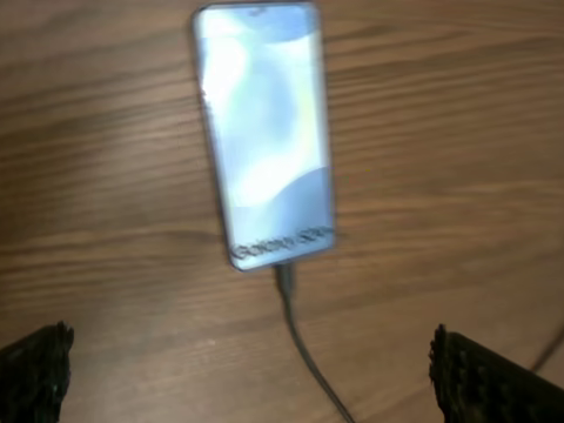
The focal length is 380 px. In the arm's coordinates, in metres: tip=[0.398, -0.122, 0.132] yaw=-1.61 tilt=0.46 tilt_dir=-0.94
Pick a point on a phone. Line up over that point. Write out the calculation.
Phone: pixel (261, 82)
Where the gripper would land: (163, 227)
Error right in the image ≈ 0.057 m
Error up in the image ≈ 0.085 m
Image right, in the arm's axes = (cos(yaw), sin(yaw)) = (cos(-1.61), sin(-1.61)) = (-0.039, -0.999)
Image up, in the arm's axes = (-sin(yaw), cos(yaw)) = (0.999, -0.039)
Move = error right · image right + error up · image up = 0.057 · (-0.039, -0.999) + 0.085 · (0.999, -0.039) = (0.083, -0.060) m
Goal = tip + move = (0.398, -0.122) + (0.083, -0.060) = (0.481, -0.182) m
Distance to move = √(0.083² + (-0.060)²) = 0.102 m
Lined up before moving (within 0.02 m)? 0.102 ≥ 0.02, so no
